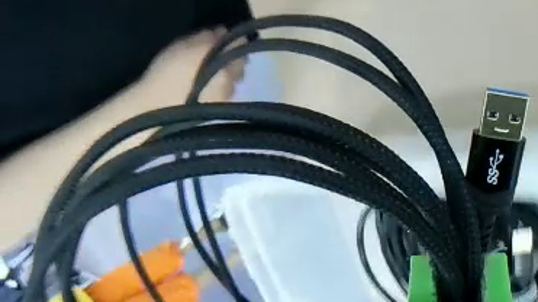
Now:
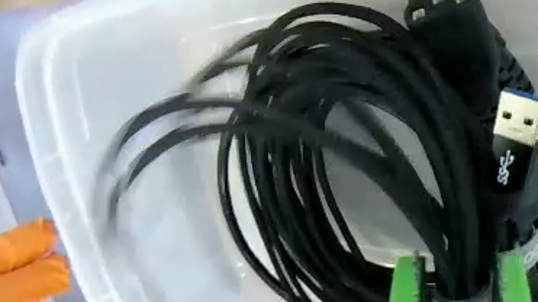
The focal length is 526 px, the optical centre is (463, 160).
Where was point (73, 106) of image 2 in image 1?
[260, 223]
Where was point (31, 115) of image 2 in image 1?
[234, 232]
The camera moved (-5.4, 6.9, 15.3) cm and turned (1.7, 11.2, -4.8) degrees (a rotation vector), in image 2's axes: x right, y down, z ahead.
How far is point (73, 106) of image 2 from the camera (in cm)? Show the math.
In image 1: (260, 223)
Lens distortion: too large to triangulate
Depth by eye ≈ 19.7 cm
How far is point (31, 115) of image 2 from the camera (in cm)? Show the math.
In image 1: (234, 232)
Lens distortion: too large to triangulate
Depth by eye ≈ 18.1 cm
